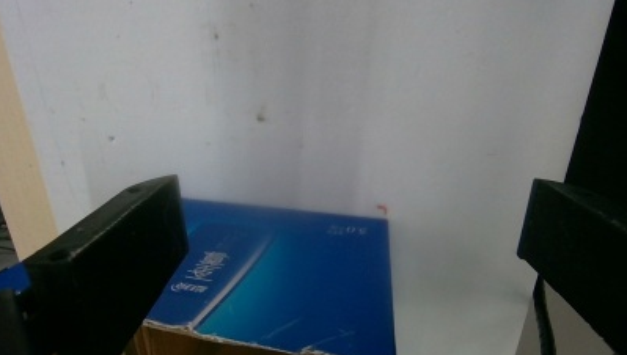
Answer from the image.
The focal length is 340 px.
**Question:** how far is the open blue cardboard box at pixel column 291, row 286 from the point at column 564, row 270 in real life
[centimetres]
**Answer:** 16.7 cm.

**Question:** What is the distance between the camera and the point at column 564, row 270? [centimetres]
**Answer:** 7.6 cm.

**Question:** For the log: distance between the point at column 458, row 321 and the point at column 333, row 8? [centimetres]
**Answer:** 31.3 cm.

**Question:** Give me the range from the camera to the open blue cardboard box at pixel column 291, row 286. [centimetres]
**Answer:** 22.0 cm.

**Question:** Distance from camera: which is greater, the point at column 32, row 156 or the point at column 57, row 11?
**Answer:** The point at column 32, row 156.

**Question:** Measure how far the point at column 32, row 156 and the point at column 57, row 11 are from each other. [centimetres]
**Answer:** 15.4 cm.

